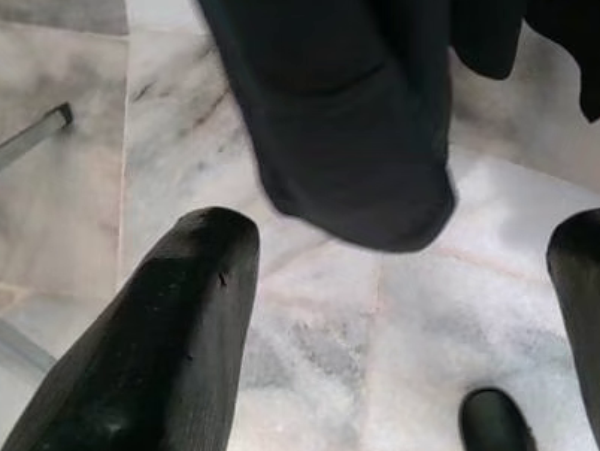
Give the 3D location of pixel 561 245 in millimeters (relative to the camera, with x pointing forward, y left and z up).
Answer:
(94, -43, -3)

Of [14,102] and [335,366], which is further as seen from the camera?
[14,102]

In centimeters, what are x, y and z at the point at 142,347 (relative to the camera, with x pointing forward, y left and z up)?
(6.4, 1.6, -1.2)

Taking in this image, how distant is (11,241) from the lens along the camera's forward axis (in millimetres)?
756

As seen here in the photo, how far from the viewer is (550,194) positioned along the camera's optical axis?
60.9 cm

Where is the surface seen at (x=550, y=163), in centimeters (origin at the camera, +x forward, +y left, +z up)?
(61.4, -26.7, 6.6)

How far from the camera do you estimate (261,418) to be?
0.652 metres

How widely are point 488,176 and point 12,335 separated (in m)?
0.464

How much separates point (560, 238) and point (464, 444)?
0.556 m

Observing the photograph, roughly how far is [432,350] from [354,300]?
3.78 inches

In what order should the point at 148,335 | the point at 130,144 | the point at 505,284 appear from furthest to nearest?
1. the point at 130,144
2. the point at 505,284
3. the point at 148,335

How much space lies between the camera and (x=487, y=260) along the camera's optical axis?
0.616 meters

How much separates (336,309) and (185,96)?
312 mm

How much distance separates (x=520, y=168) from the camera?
0.620 m

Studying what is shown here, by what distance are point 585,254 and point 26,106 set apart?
2.681 feet

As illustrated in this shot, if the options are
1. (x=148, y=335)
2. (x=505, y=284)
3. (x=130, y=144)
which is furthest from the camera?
(x=130, y=144)

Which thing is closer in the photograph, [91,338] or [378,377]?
[91,338]

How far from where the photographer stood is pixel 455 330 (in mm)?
616

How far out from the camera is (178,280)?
2.88 inches

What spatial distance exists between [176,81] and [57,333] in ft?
1.061

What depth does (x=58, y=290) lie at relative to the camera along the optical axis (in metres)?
0.730

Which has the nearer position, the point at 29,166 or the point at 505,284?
the point at 505,284

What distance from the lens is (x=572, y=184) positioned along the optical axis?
1.987 feet
